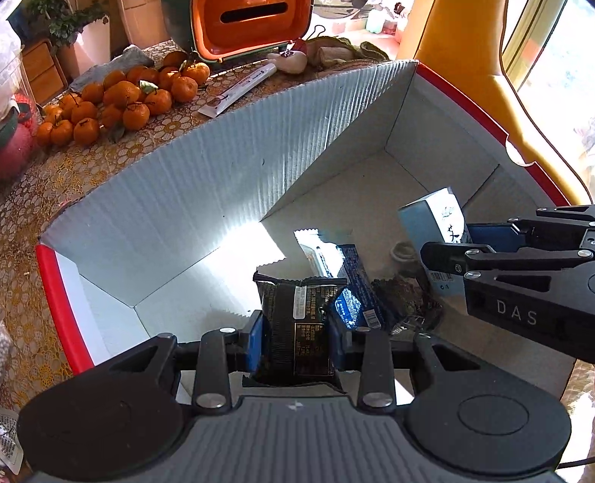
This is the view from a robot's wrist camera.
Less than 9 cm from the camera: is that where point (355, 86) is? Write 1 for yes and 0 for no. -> 0
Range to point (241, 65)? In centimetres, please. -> Around 34.6 cm.
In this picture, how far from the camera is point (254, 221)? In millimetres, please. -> Around 217 mm.
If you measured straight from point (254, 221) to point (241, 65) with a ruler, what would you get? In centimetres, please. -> Around 27.6 cm.
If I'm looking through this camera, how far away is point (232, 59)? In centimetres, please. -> Around 33.0 cm.
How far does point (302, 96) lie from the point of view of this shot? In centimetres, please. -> Around 14.7 cm.
